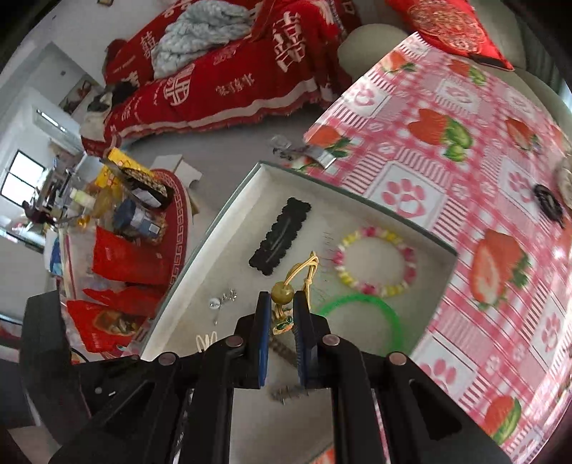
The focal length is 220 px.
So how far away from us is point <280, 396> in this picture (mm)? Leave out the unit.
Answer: 167
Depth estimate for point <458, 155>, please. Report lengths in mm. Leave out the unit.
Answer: 176
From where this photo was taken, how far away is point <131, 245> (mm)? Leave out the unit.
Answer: 496
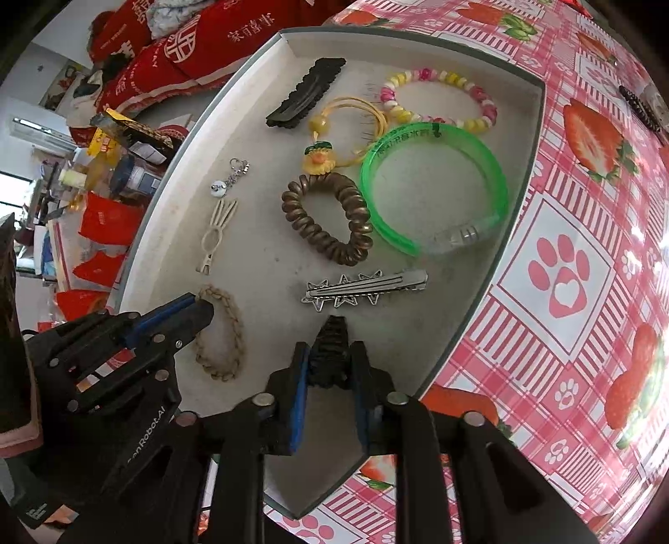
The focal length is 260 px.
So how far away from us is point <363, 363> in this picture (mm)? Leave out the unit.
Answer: 101
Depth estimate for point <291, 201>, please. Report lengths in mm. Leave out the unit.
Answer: 130
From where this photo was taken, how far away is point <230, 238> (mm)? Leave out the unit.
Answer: 162
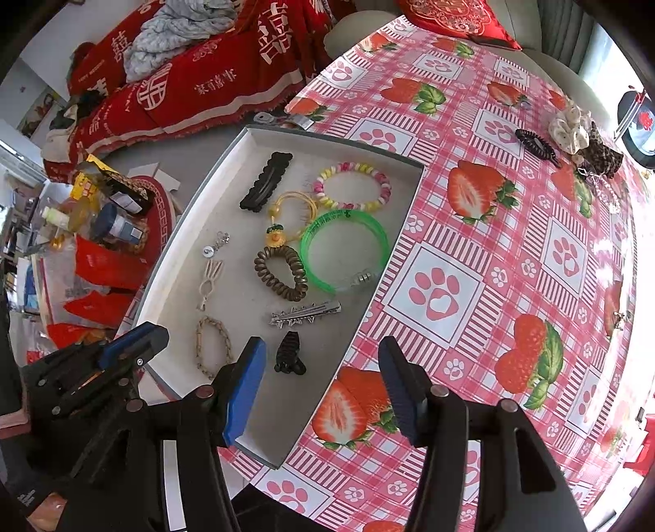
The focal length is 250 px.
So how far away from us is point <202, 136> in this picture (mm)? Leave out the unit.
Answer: 1092
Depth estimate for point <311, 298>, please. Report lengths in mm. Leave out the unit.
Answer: 218
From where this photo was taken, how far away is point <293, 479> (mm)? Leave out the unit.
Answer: 187
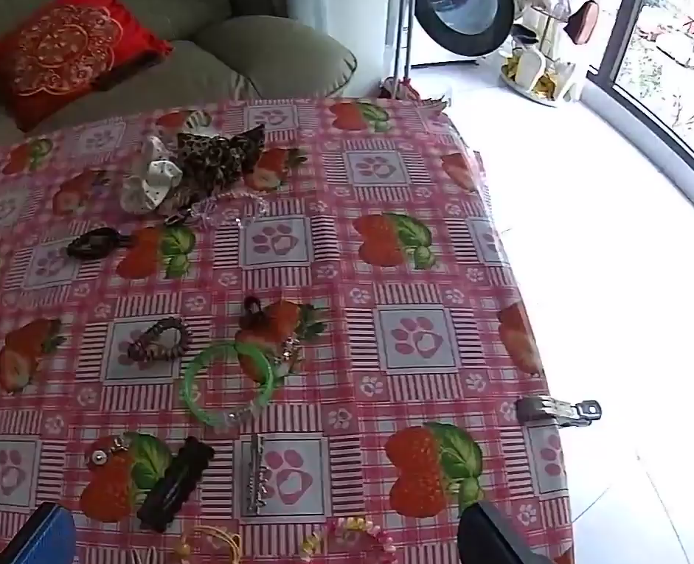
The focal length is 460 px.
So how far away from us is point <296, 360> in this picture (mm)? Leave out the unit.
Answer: 393
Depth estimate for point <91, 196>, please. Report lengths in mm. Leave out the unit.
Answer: 512
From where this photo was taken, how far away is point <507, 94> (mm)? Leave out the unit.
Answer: 1969
